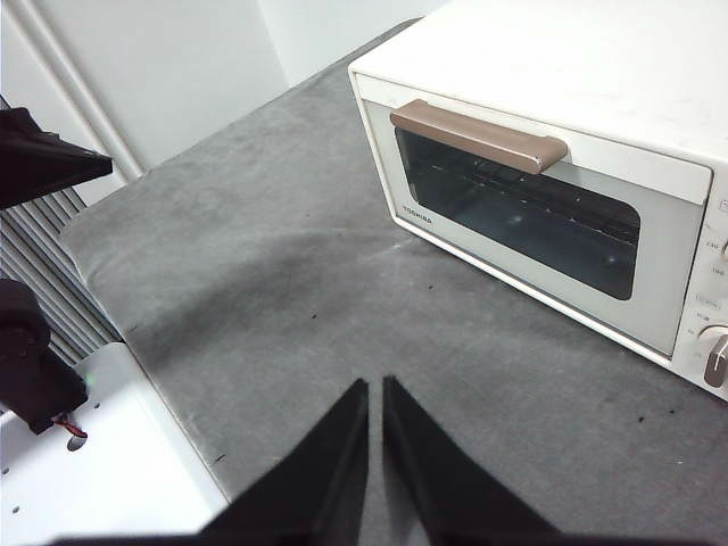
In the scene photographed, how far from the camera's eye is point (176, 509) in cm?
40.5

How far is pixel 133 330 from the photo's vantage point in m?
0.56

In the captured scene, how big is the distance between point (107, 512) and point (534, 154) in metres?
0.42

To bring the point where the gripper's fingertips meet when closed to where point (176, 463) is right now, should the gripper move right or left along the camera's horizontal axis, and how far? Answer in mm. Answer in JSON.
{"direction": "left", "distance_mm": 166}

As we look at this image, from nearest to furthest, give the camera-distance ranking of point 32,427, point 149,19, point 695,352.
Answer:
point 695,352
point 32,427
point 149,19

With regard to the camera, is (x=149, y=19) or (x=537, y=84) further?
(x=149, y=19)

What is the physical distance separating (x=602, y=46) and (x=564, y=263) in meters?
0.15

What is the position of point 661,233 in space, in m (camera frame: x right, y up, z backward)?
(0.166, 0.022, -0.297)

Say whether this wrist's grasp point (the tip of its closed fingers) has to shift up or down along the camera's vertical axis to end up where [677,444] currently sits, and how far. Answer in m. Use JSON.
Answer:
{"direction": "down", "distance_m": 0.088}

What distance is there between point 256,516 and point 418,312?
1.386ft

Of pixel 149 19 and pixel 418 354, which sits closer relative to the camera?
pixel 418 354

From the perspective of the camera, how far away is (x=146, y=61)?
135.1cm

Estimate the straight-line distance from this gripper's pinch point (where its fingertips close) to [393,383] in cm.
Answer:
0.5

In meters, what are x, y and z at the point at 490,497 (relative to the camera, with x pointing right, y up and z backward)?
(0.017, -0.032, -0.073)

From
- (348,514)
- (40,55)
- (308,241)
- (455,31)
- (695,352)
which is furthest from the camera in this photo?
(40,55)

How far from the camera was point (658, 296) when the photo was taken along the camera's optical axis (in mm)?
329

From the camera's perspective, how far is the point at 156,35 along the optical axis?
1.34m

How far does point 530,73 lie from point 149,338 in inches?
17.71

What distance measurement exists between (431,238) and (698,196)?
28.0 cm

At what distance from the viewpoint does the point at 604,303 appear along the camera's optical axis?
378mm

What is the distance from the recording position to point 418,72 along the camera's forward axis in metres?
0.39

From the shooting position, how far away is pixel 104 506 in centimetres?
42.1

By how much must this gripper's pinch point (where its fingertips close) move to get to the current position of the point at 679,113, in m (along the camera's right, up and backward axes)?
(0.163, 0.114, -0.152)

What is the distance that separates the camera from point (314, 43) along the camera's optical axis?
4.453 ft

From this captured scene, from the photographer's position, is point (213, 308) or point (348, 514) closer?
point (348, 514)

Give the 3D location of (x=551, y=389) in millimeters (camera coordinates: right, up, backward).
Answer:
(139, -92, -401)

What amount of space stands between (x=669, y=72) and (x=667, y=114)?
0.05 meters
